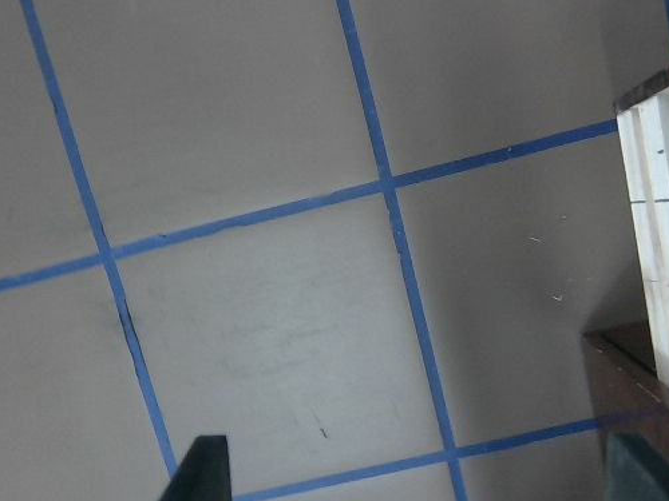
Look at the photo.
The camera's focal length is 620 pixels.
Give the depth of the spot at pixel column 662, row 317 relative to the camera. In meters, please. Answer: 0.380 m
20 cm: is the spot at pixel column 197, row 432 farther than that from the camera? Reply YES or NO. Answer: YES
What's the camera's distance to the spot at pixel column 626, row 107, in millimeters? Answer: 383 mm
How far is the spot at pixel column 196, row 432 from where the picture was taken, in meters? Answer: 0.538 m
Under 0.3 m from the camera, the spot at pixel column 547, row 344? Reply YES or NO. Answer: NO
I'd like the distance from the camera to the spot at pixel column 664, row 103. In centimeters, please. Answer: 33.9 cm
